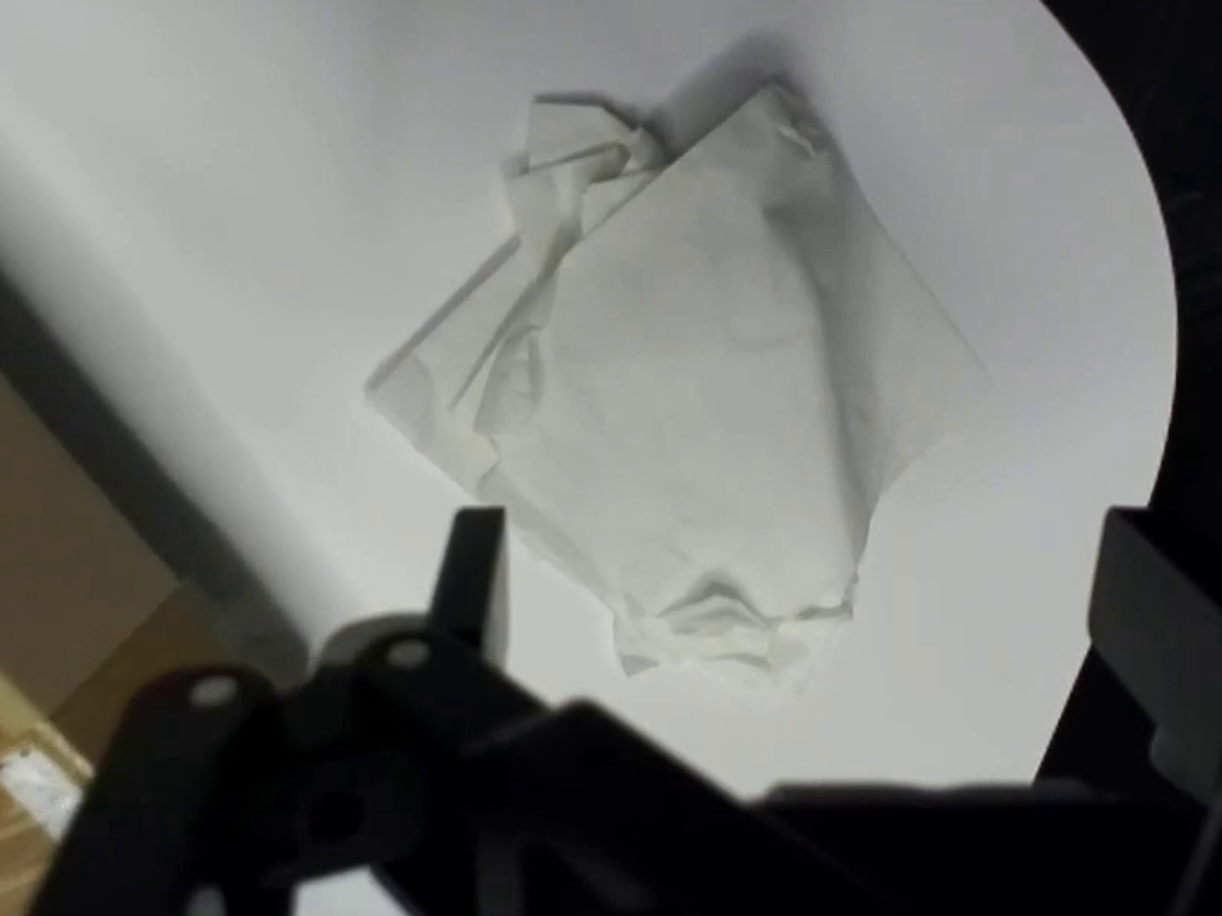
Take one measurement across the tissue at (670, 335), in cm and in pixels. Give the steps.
Real span ≈ 14.3 cm
Edge pixels: (506, 163), (866, 540)
Span in the image = √((866 − 506)² + (540 − 163)²) = 521 px
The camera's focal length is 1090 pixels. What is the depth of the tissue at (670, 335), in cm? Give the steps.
Distance from the camera = focal length × real span / span in the image = 1090 × 14.3 / 521 = 29.9 cm
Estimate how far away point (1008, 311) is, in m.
0.303
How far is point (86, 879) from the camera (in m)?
0.082
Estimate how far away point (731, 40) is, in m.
0.263
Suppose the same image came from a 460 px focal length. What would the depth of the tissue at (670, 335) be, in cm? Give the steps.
Distance from the camera = focal length × real span / span in the image = 460 × 14.3 / 521 = 12.6 cm
